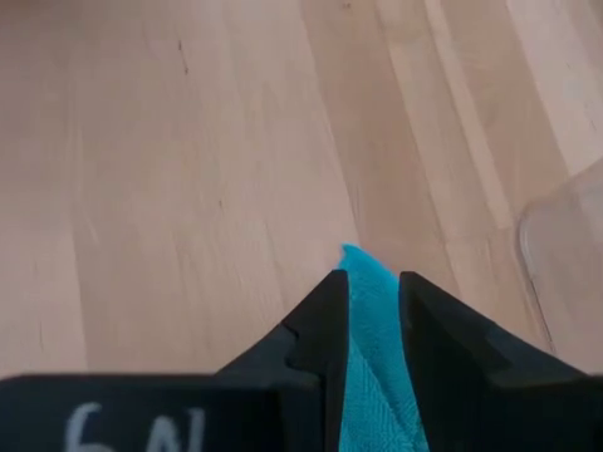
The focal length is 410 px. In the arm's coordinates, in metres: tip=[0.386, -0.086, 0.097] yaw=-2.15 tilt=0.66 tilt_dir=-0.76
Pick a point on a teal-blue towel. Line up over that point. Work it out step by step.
Teal-blue towel: at (372, 339)
Going straight down, the gripper lands at: (335, 321)
Error right in the image: about 0.017 m
Error up in the image: about -0.009 m
Image right, in the arm's axes = (cos(yaw), sin(yaw)) = (cos(-2.15), sin(-2.15)) = (-0.547, -0.837)
Image up, in the arm's axes = (-sin(yaw), cos(yaw)) = (0.837, -0.547)
Move = error right * image right + error up * image up = 0.017 * (-0.547, -0.837) + (-0.009) * (0.837, -0.547) = (-0.017, -0.009) m
Goal = tip + move = (0.386, -0.086) + (-0.017, -0.009) = (0.369, -0.095) m
Distance to move = sqrt((-0.017)^2 + (-0.009)^2) = 0.019 m
Already lined up (within 0.02 m)? 0.019 < 0.02, so yes
